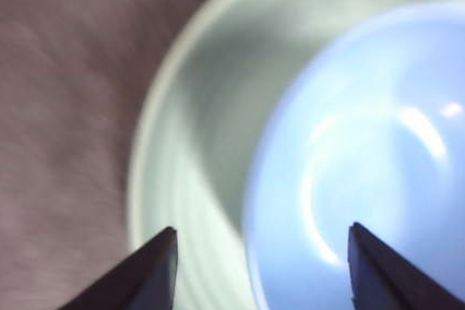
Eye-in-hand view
Sideways distance, fingertips to the bowl at (432, 186) (m)? No need to be exact.
0.08 metres right
Compute the distance along the gripper's forward axis from the finger tips to the bowl at (432, 186). Answer in m. No need to be exact.
0.10 metres
